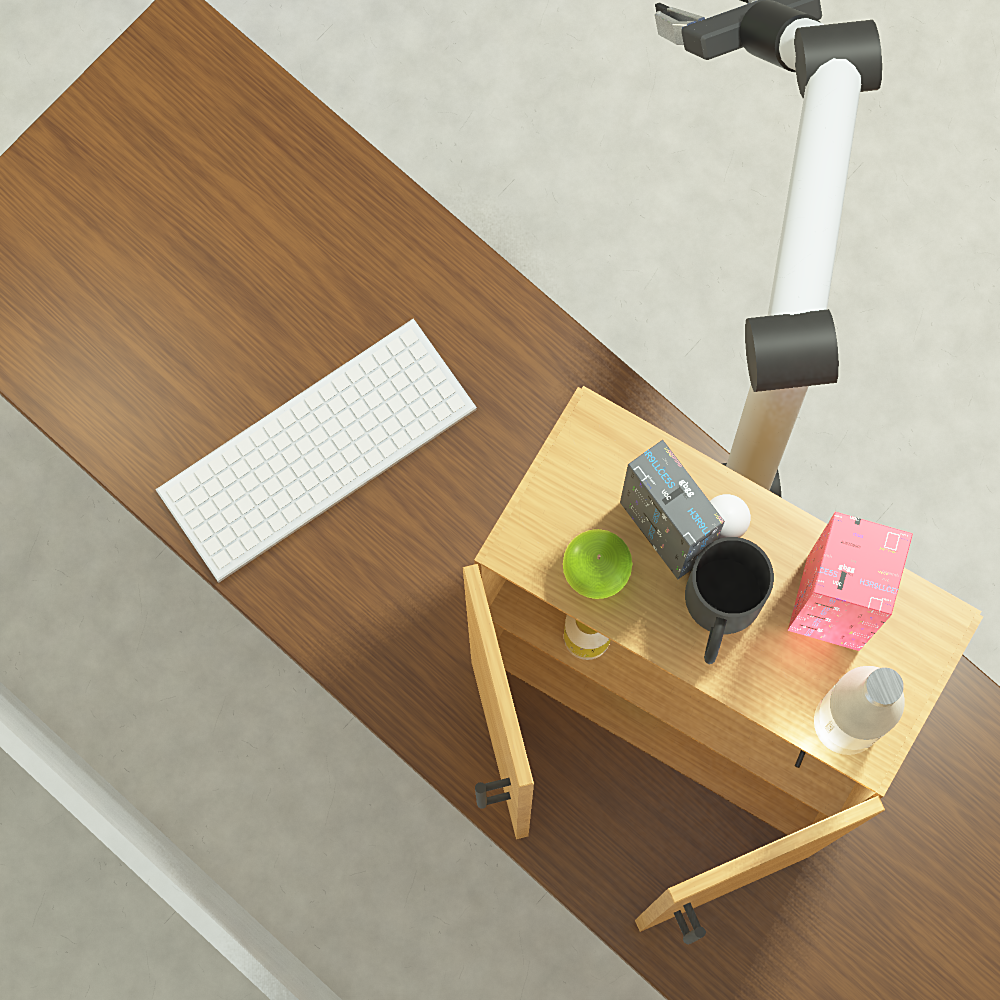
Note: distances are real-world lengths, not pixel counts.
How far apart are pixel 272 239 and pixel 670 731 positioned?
2.434 ft

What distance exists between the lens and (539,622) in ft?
8.470

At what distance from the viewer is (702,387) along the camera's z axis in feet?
12.608

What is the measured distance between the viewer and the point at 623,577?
2.250 metres

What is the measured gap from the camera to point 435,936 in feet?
12.047

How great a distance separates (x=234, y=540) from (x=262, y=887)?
951mm

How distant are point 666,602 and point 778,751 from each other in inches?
13.21

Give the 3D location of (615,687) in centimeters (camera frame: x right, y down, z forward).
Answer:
(11.7, 19.0, 256.8)

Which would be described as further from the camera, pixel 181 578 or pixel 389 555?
pixel 181 578

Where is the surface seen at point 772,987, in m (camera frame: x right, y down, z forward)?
(0.301, 0.539, 2.799)

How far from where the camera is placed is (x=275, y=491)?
290.0 cm

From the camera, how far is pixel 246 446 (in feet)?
9.552

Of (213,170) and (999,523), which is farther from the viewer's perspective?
(999,523)

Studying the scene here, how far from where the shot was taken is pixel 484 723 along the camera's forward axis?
286.1 cm

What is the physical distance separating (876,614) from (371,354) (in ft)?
3.248

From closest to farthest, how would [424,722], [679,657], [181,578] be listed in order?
[679,657], [424,722], [181,578]

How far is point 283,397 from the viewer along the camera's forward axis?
2941 millimetres

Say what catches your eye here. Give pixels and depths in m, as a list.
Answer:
- box [669,508]: 2.146 m
- bottle [860,709]: 2.094 m
